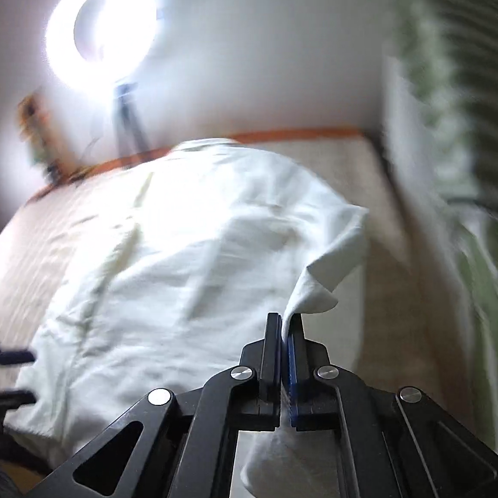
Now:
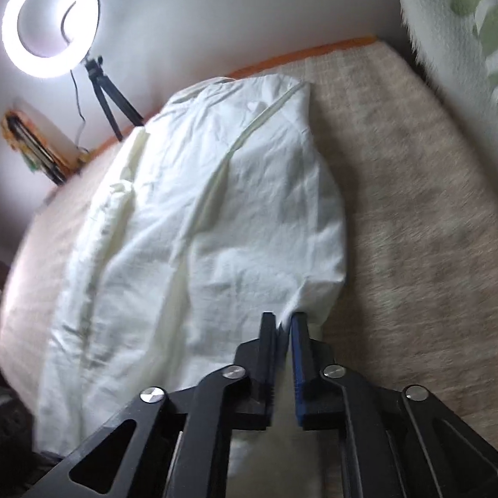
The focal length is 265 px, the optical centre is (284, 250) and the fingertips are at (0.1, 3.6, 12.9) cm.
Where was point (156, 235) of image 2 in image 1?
[165, 263]
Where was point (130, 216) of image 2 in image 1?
[137, 241]
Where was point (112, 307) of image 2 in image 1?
[116, 310]
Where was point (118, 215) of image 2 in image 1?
[129, 238]
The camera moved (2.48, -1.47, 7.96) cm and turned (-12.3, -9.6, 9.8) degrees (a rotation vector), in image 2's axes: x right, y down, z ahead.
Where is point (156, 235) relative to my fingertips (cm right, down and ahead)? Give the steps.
In image 1: (165, 263)
Lens distortion: significant, but it mostly cancels in the depth
Corrected for the turn = (165, 263) rotated by (12.3, 9.6, -9.8) degrees = (213, 222)
Shift in x = 213 - 156 = 57 px
Pixels from centre = 213 - 284 = -71 px
Depth = (focal length * move right - pixels from centre * move ahead) / shift = (265 * 2.48 - (-71) * 7.96) / 57 = (657.2 - (-565.16)) / 57 = 1222.36 / 57 = 21.4 cm
Right of the camera ~ -11.2 cm
Down from the camera ~ -1.3 cm
From the fingertips = (right, down, depth) - fingertips = (-11.2, -1.3, 21.4) - (0.1, 3.6, 12.9) = (-11.3, -4.9, 8.5) cm
Between the fingers? no
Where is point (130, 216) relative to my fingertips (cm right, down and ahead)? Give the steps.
In image 1: (137, 241)
Lens distortion: significant, but it mostly cancels in the depth
Corrected for the turn = (137, 241) rotated by (12.3, 9.6, -9.8) degrees = (184, 206)
Shift in x = 184 - 130 = 54 px
Pixels from centre = 184 - 284 = -100 px
Depth = (focal length * move right - pixels from centre * move ahead) / shift = (265 * 2.48 - (-100) * 7.96) / 54 = (657.2 - (-796)) / 54 = 1453.2 / 54 = 26.9 cm
Right of the camera ~ -17.9 cm
Down from the camera ~ -3.9 cm
From the fingertips = (right, down, depth) - fingertips = (-17.9, -3.9, 26.9) - (0.1, 3.6, 12.9) = (-18.0, -7.5, 14.0) cm
Between the fingers? no
